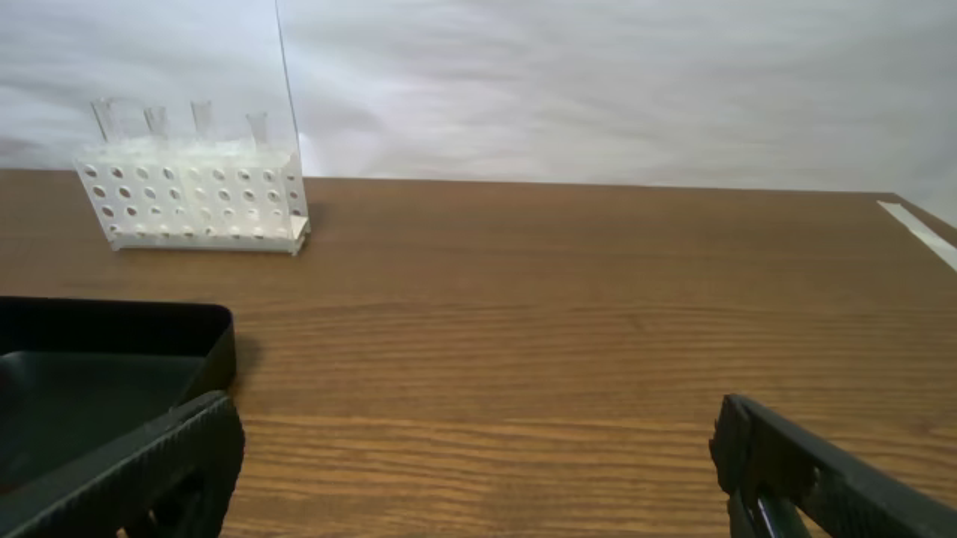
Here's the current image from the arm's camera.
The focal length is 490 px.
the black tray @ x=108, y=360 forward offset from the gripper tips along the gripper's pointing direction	16.2 cm.
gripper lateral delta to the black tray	Left 26.9 cm.
